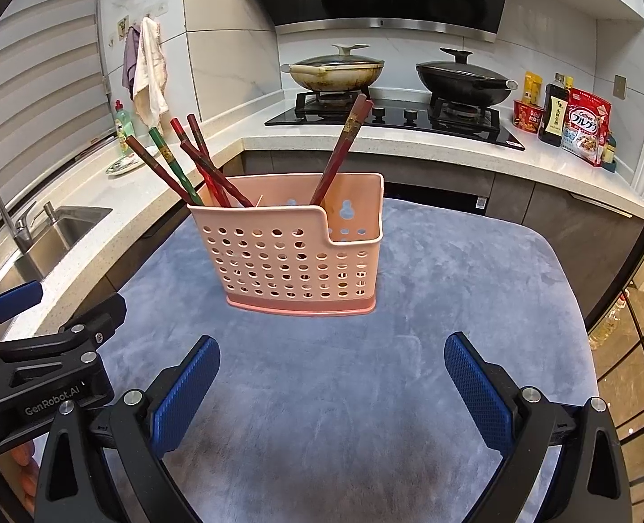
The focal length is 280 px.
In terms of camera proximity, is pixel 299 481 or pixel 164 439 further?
pixel 299 481

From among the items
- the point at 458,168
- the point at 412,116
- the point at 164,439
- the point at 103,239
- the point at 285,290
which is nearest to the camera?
the point at 164,439

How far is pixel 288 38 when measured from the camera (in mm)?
915

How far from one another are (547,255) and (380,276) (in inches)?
12.13

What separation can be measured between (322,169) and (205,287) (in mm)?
469

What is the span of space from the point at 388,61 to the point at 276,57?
0.486 metres

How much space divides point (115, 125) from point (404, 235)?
1.015 meters

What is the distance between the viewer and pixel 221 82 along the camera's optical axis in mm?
718

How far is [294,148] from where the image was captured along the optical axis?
671mm

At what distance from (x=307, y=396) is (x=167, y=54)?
0.916 m

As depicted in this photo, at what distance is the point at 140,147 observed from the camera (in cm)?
18.3

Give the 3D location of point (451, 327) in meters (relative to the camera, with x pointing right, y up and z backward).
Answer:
(0.147, -0.075, -0.288)

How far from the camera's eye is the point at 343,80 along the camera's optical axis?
0.691 meters

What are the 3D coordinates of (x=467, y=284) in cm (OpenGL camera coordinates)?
(19.3, -3.0, -33.2)

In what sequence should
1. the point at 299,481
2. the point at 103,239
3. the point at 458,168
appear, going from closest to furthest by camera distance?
1. the point at 299,481
2. the point at 103,239
3. the point at 458,168

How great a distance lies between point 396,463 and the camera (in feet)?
0.619

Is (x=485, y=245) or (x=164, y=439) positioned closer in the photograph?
(x=164, y=439)

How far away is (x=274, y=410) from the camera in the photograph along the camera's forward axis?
0.773ft

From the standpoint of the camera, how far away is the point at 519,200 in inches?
22.55

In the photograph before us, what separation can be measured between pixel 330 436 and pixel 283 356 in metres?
0.099

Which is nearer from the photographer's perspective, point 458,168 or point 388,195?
point 458,168

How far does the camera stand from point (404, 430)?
211 millimetres

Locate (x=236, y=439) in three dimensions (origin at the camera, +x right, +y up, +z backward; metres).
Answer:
(-0.082, -0.166, -0.212)
